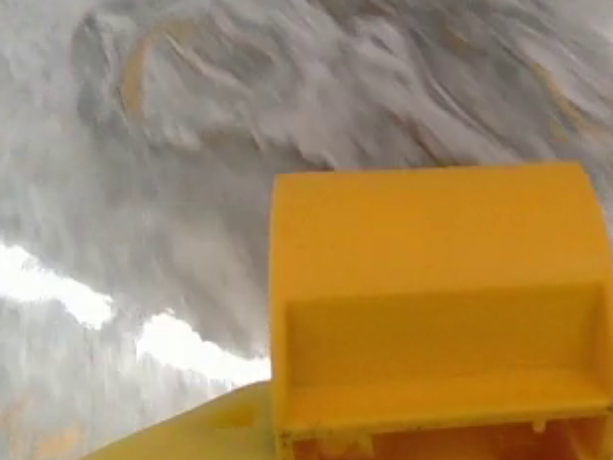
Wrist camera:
[request] How far is the yellow brick at x=441, y=281 from the point at x=596, y=261? [meters]
[reply] 0.014
[request] I need to know which of the yellow brick at x=441, y=281 and the point at x=252, y=271 is farther from the camera.
[reply] point at x=252, y=271
[request] What's the camera depth reading for the point at x=558, y=46? [meters]
[reply] 0.100
